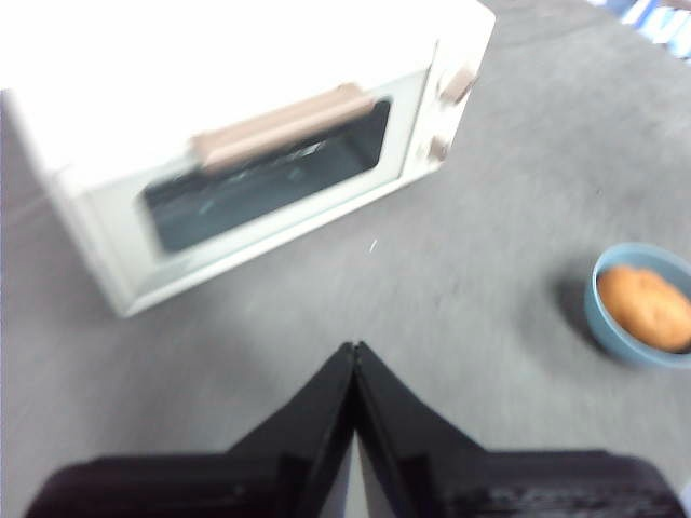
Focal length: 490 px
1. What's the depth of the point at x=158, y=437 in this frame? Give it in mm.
400 millimetres
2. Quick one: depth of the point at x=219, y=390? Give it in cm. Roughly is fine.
43 centimetres
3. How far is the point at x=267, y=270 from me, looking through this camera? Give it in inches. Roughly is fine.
20 inches
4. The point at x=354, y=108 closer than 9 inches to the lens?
no
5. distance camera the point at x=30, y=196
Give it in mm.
524 millimetres
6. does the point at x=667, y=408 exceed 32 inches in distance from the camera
no
